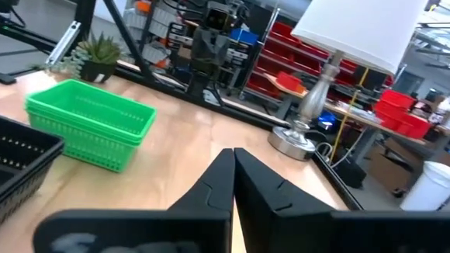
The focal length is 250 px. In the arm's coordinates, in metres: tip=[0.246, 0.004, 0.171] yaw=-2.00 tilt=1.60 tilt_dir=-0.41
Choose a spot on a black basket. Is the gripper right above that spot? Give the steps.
Black basket: pixel (8, 152)
Going straight down, the gripper lands: below the image
Gap right in the image ~ -0.184 m
Gap up in the image ~ 0.140 m
Image right, in the arm's axes = (cos(yaw), sin(yaw)) = (cos(-2.00), sin(-2.00)) = (-0.416, -0.909)
Image up, in the arm's axes = (-sin(yaw), cos(yaw)) = (0.909, -0.416)
Move = gap right * image right + gap up * image up = -0.184 * (-0.416, -0.909) + 0.140 * (0.909, -0.416) = (0.204, 0.109) m
Goal = tip + move = (0.246, 0.004) + (0.204, 0.109) = (0.450, 0.113) m
Distance to move = sqrt(0.204**2 + 0.109**2) = 0.231 m
Lined up (within 0.02 m)? 0.231 >= 0.02, so no
